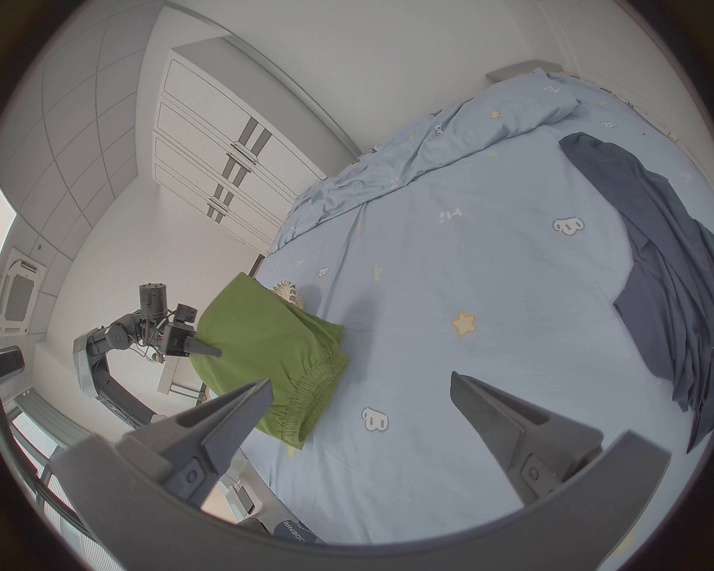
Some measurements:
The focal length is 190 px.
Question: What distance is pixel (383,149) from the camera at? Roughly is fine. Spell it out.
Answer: sixty-eight centimetres

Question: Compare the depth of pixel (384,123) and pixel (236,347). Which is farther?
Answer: pixel (384,123)

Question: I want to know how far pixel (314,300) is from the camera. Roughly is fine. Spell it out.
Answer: fifty-five centimetres

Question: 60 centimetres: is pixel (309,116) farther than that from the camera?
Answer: yep

